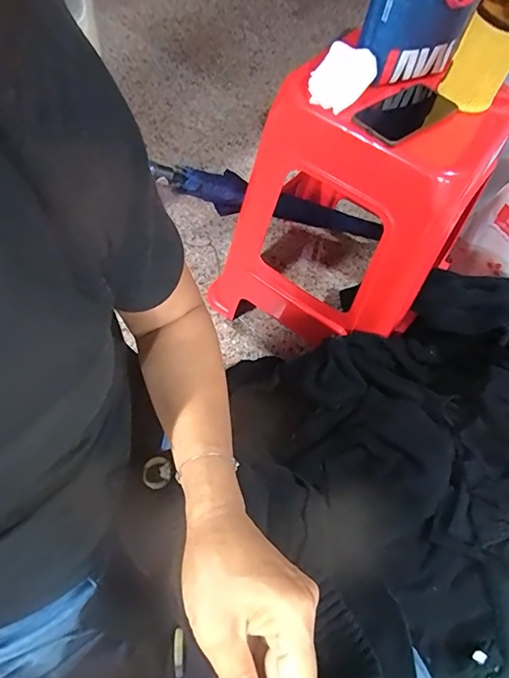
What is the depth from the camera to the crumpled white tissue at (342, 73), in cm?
61.9
